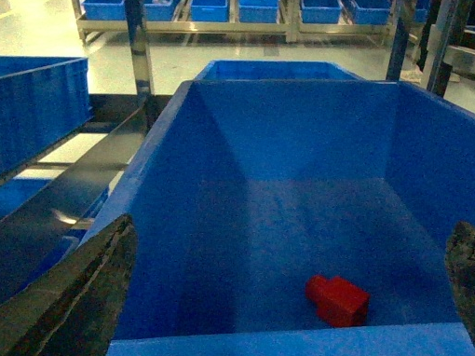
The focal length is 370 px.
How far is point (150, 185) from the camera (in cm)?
28.2
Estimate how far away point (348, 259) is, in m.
0.445
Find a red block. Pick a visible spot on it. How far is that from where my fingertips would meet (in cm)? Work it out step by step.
Where the fingertips would meet: at (287, 229), depth ≈ 10.1 cm
Red block: at (336, 299), depth ≈ 34.2 cm
Forward = object depth - fingertip depth = 34.2 - 10.1 = 24.1 cm
Right of the fingertips ≈ 6.6 cm
Down from the fingertips ≈ 12.0 cm
Distance = √(forward² + right² + down²) = √(24.1² + 6.6² + 12.0²) = 27.7 cm
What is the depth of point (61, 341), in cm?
7.0
